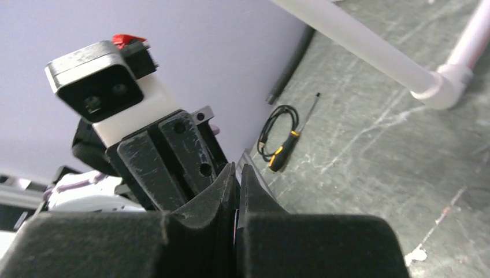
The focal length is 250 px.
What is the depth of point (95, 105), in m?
0.155
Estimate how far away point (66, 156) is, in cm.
65.0
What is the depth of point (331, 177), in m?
0.430
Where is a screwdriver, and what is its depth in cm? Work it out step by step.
Position in the image: (283, 153)
Endpoints: (272, 170), (319, 94)
Apparent span = sqrt((319 - 272)^2 + (170 - 94)^2) = 89 px
Physical span ≈ 19.7 cm
Depth = focal length * physical span / apparent span = 250 * 19.7 / 89 = 55.3 cm
